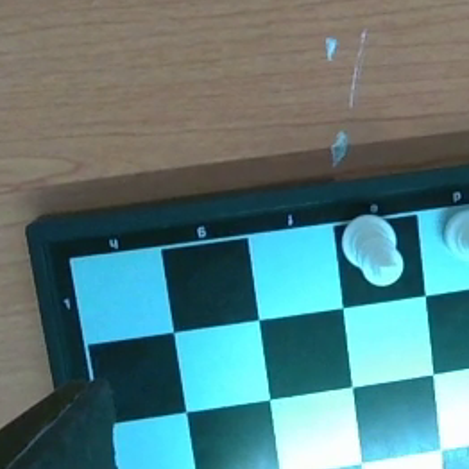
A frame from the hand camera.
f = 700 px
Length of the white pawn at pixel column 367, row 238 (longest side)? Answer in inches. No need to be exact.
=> The object referred to as the white pawn at pixel column 367, row 238 is roughly 1 inch long.
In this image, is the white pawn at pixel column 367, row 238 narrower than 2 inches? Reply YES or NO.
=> YES
